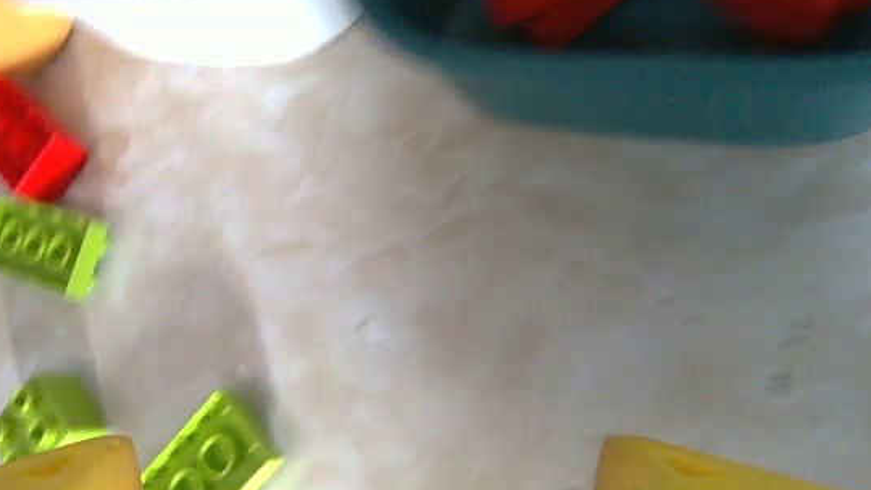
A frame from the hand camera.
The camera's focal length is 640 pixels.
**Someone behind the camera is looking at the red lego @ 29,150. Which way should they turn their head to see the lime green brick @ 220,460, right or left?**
Right

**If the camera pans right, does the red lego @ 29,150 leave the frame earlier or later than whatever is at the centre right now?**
Earlier

